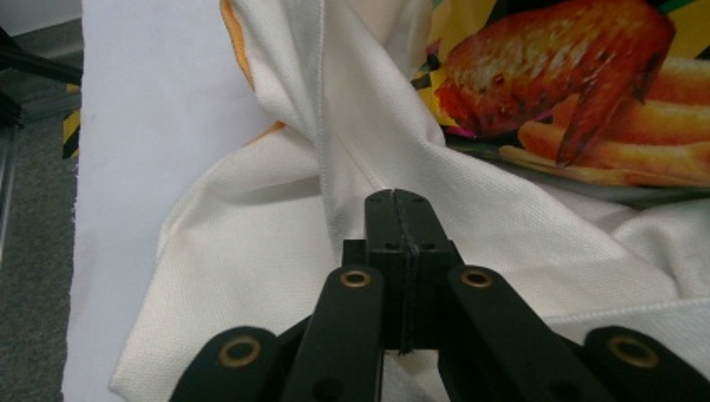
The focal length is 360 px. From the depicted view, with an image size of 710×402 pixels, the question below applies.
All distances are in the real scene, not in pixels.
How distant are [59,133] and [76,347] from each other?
1.240 meters

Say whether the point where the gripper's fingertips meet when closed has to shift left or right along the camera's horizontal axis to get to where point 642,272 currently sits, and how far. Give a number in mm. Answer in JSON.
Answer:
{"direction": "right", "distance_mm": 67}

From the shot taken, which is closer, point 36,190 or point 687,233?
point 687,233

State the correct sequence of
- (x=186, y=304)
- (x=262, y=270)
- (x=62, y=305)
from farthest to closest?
(x=62, y=305), (x=262, y=270), (x=186, y=304)

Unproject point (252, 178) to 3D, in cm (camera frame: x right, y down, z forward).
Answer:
(-3.9, -0.9, 13.8)

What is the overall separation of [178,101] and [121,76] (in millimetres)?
44

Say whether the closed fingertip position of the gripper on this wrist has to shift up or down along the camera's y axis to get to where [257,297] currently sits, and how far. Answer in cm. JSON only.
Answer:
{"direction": "down", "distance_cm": 2.0}

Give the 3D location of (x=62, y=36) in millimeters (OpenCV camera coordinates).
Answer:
(-964, -544, 1187)

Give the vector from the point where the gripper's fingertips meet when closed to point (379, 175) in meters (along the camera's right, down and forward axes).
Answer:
(-0.002, -0.016, 0.008)

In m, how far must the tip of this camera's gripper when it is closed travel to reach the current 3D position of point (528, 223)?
0.040

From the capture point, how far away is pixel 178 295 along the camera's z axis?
0.325 feet

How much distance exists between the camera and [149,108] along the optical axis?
0.184 metres

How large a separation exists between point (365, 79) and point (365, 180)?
0.106ft

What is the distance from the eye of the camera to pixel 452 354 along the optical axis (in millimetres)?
73

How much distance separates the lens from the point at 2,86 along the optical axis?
1.170 meters

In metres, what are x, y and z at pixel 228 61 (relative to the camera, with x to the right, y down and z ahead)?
(-0.069, -0.076, 0.197)

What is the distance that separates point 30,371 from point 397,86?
101.4 cm

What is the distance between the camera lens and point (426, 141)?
0.353 ft

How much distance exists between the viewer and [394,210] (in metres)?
0.096

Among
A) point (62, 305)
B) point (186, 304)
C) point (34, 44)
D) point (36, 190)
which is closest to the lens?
point (186, 304)

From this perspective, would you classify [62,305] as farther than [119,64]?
Yes

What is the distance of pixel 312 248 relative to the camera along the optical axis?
117 mm

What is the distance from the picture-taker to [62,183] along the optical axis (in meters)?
0.974

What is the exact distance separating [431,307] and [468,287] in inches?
0.51

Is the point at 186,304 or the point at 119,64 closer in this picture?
the point at 186,304

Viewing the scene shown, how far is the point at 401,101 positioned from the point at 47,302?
3.414 feet

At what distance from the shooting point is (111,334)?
0.419ft
